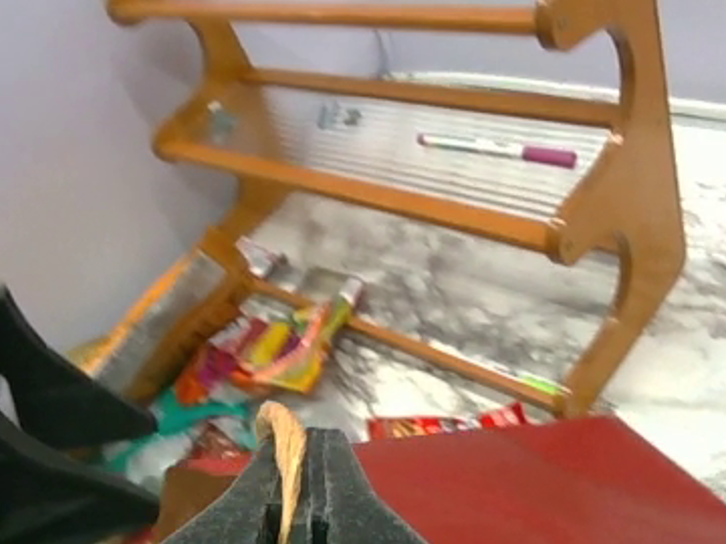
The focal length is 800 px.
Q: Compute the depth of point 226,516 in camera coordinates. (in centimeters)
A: 9.5
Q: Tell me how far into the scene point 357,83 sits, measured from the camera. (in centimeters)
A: 76.3
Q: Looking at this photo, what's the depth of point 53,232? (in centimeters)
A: 85.7
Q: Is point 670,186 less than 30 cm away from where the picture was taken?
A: nope
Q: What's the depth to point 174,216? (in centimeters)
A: 95.4
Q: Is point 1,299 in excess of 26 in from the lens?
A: nope
